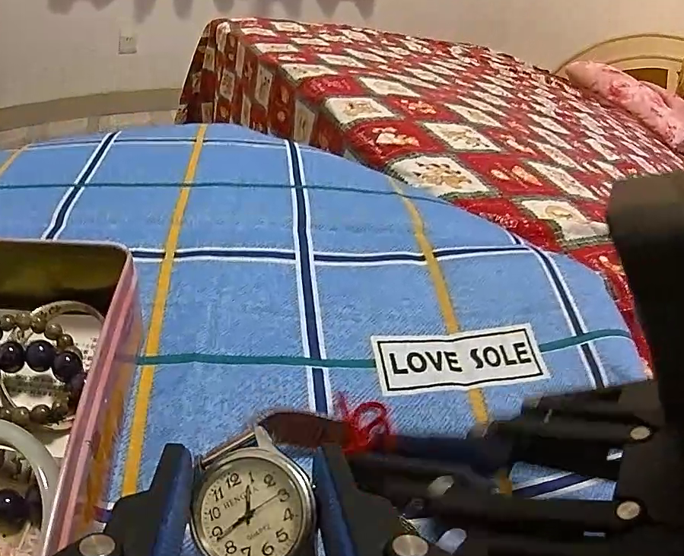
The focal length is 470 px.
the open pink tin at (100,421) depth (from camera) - 13.6 cm
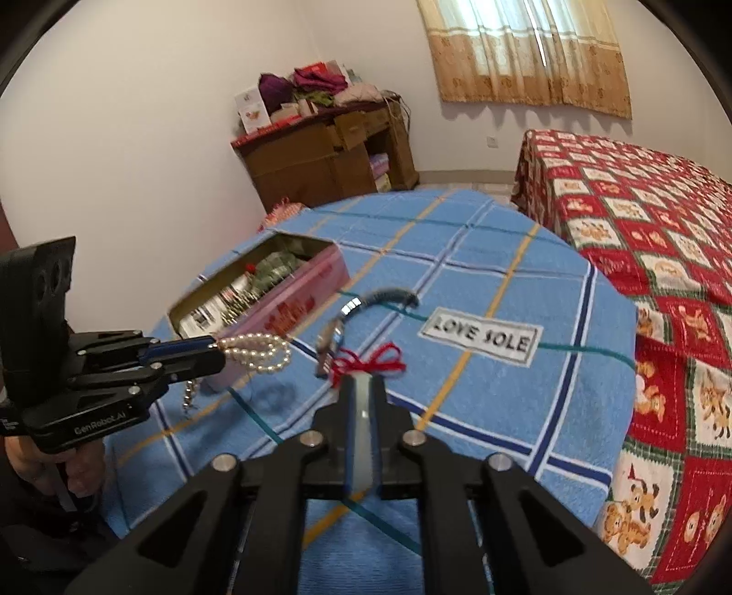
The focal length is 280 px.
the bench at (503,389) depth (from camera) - 16.0 cm
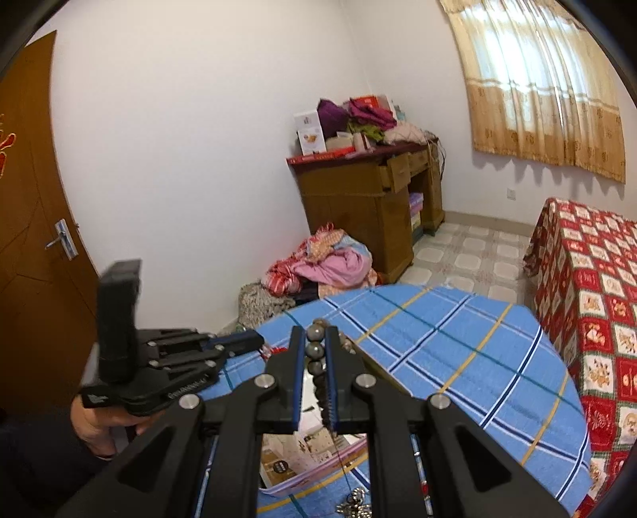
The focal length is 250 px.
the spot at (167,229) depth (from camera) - 98.1 cm
